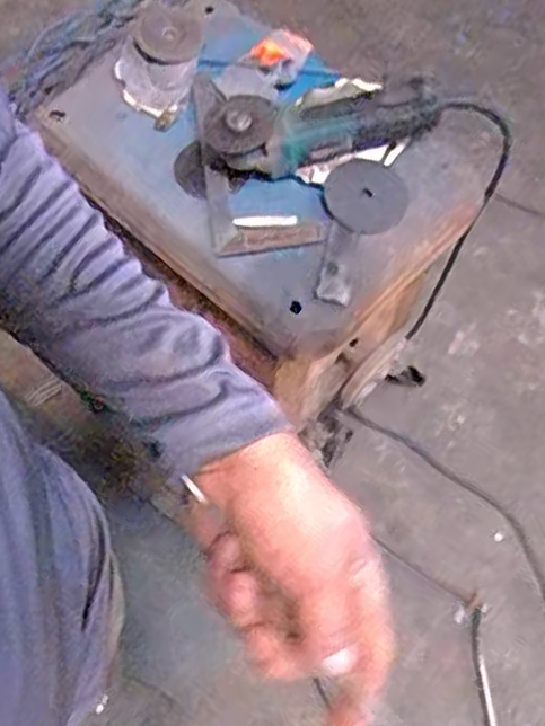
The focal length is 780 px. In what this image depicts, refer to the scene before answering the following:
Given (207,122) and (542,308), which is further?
(542,308)

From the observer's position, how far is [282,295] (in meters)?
0.966

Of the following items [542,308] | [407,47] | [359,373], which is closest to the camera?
[359,373]

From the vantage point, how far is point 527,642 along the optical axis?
1369 millimetres

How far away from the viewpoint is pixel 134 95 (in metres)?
1.112

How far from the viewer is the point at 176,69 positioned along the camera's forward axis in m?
1.103

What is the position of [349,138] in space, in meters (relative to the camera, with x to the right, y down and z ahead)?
(0.093, -0.276, 0.987)

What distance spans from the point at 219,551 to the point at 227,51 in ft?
3.009

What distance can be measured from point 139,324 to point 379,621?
19.5cm

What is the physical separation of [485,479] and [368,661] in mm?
1187

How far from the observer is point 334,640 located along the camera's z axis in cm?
36.5

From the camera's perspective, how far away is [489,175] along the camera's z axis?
3.425 ft

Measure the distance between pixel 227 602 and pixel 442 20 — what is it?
2.196 metres

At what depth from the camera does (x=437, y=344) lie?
64.08 inches

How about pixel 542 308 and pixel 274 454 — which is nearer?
pixel 274 454

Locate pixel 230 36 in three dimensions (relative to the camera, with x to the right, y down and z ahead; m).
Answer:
(-0.061, -0.464, 1.139)

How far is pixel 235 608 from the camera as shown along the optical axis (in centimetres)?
37.0

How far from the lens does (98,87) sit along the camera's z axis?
1128 millimetres

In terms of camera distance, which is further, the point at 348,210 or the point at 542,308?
the point at 542,308

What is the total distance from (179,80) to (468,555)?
956 mm

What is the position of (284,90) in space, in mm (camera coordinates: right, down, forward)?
(15, -378, 1114)

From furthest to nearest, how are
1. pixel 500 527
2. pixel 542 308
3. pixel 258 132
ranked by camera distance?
pixel 542 308, pixel 500 527, pixel 258 132

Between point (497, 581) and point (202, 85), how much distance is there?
0.979 m
